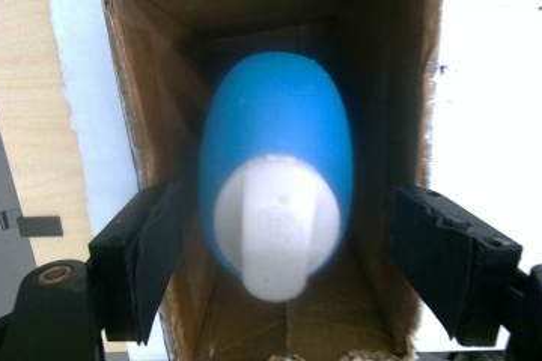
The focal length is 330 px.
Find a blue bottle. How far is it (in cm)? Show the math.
Pixel: (268, 101)
Edge pixels: (276, 53), (276, 300)
Apparent size = 300 − 53 = 247 px
True size ≈ 6.6 cm
Distance from the camera = focal length × true size ÷ apparent size = 330 × 6.6 ÷ 247 = 8.8 cm
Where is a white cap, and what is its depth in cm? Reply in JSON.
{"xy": [276, 212], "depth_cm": 7.5}
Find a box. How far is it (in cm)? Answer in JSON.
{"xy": [181, 41], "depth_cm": 16.6}
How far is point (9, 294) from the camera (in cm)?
110.7
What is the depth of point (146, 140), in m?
0.115
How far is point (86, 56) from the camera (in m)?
0.270
